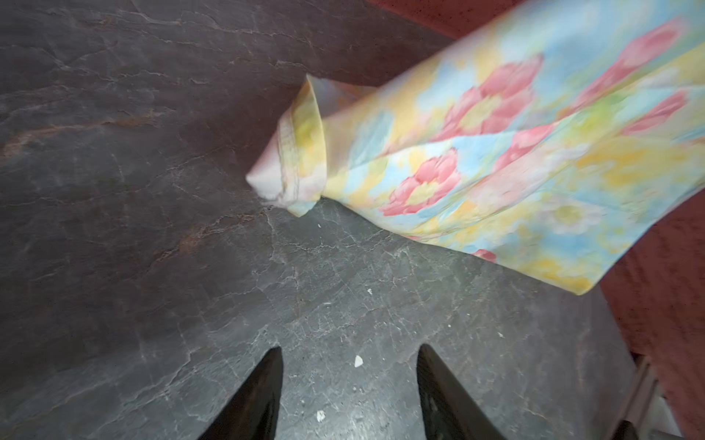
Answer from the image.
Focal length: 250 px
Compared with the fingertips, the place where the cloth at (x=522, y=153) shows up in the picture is higher.
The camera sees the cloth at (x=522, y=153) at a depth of 0.18 m.
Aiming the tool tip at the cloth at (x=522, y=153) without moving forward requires 0.12 m to the right and 0.05 m up.
